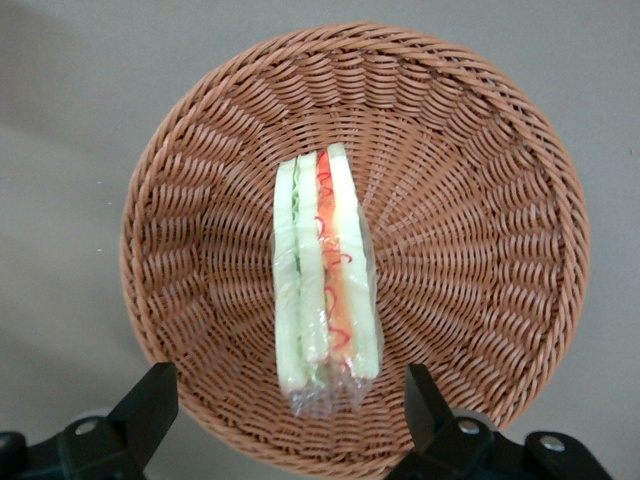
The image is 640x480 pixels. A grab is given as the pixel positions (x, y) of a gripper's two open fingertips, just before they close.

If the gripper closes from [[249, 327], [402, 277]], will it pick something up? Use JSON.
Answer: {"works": true}

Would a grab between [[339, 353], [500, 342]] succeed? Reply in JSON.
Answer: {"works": false, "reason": "finger_hits_object"}

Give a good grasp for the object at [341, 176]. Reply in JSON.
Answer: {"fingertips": [[243, 299], [401, 268]]}

